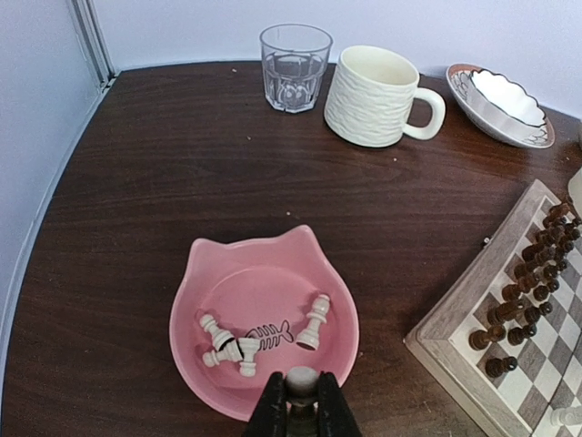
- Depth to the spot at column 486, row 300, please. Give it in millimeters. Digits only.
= 224
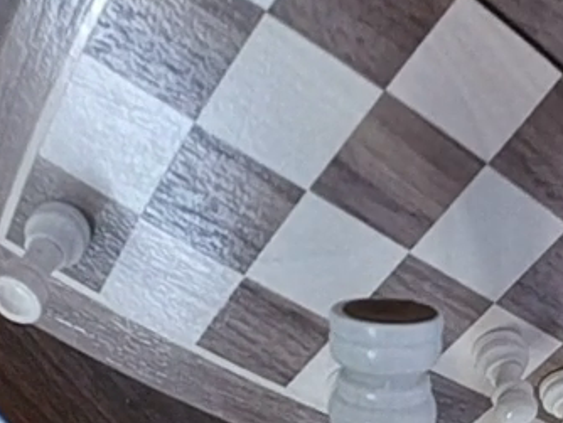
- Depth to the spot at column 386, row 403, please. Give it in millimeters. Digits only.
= 80
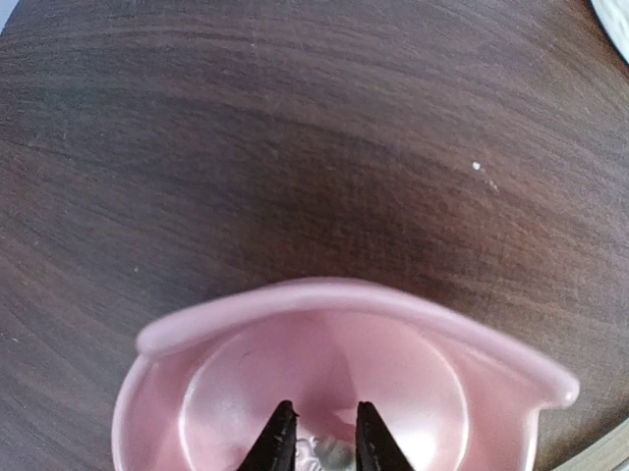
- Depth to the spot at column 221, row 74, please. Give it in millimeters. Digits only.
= 108
